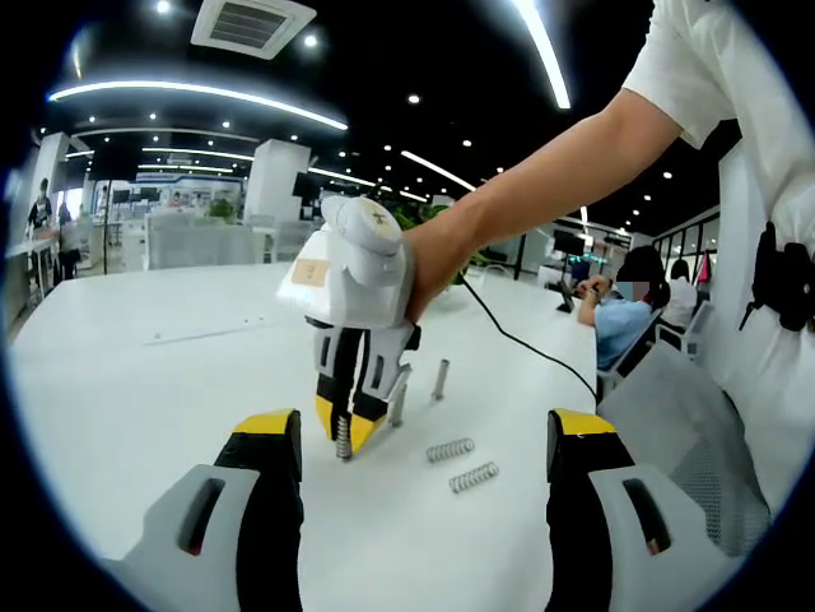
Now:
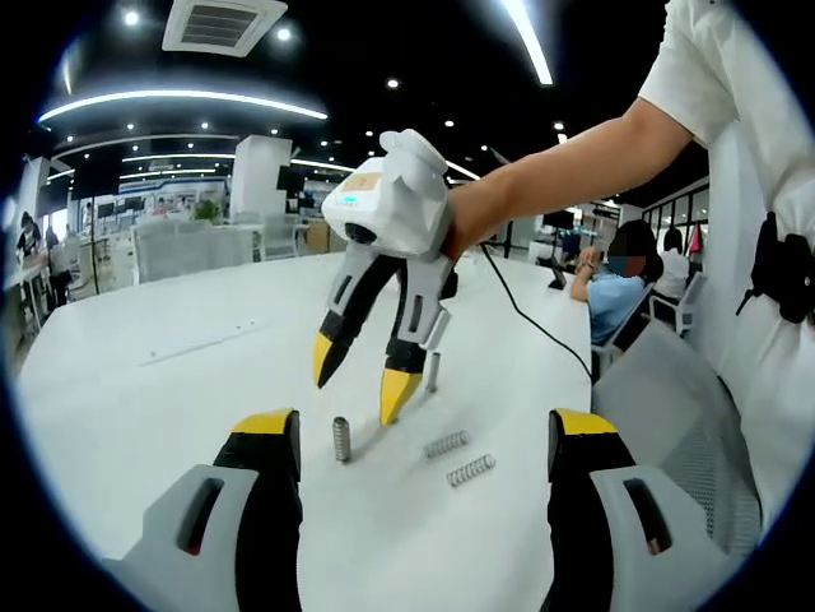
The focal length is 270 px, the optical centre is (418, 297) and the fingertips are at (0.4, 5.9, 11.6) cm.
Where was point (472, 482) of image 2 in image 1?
[475, 488]
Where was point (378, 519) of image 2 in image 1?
[378, 518]
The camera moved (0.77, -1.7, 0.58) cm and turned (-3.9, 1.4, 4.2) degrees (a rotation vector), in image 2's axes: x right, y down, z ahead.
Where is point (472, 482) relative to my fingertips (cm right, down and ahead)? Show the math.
In image 1: (475, 488)
Lens distortion: large, but it has little effect on this depth
With the camera's turn undone = (475, 488) rotated by (3.9, -1.4, -4.2) degrees = (478, 457)
Disparity in y = 457 - 482 = -25 px
Pixels from centre = 457 - 297 = 160 px
Depth = (focal length * move down - pixels from centre * move ahead) / disparity = (270 * (-1.7) - 160 * 0.58) / (-25) = (-459 - 92.8) / (-25) = -551.8 / (-25) = 22.1 cm
Right of the camera ~ 5.5 cm
Down from the camera ~ 18.6 cm
From the fingertips = (right, down, depth) - fingertips = (5.5, 18.6, 22.1) - (0.4, 5.9, 11.6) = (5.1, 12.7, 10.5) cm
Between the fingers? no
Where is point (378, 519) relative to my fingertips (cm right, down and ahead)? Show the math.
In image 1: (378, 518)
Lens distortion: too large to triangulate
Depth ~ 17.1 cm
Right of the camera ~ -3.4 cm
Down from the camera ~ 19.0 cm
From the fingertips = (right, down, depth) - fingertips = (-3.4, 19.0, 17.1) - (0.4, 5.9, 11.6) = (-3.8, 13.1, 5.5) cm
Between the fingers? no
